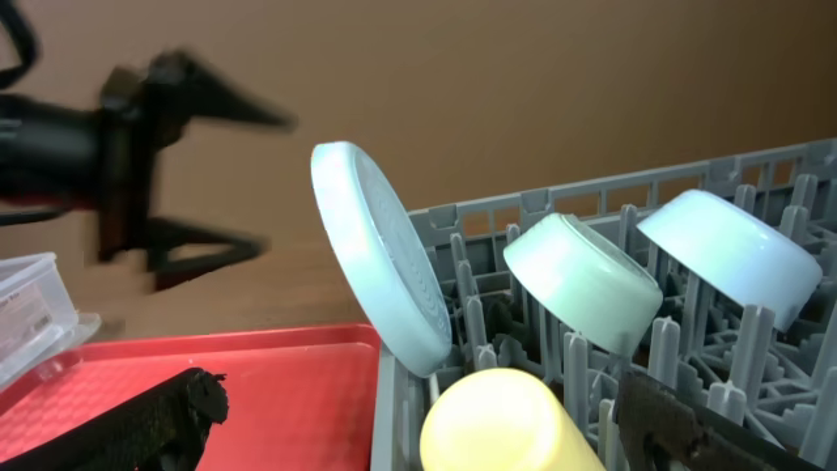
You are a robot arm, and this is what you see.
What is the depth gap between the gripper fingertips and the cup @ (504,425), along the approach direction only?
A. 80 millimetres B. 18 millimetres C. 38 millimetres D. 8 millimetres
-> C. 38 millimetres
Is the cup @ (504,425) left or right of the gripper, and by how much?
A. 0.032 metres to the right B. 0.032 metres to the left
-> A. 0.032 metres to the right
